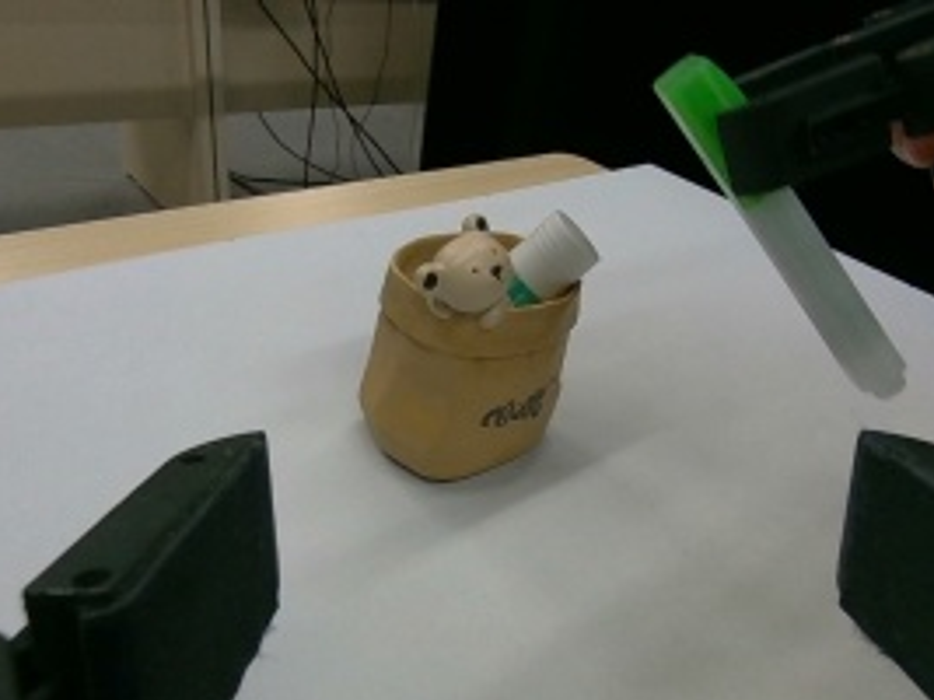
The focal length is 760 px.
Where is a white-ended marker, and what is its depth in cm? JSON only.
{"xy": [557, 257], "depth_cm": 28.7}
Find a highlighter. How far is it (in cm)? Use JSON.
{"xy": [816, 288], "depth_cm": 21.9}
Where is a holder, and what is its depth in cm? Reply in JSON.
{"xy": [470, 383], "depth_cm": 27.9}
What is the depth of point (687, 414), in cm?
37.5
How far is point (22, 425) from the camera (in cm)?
29.6
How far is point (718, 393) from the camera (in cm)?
39.6
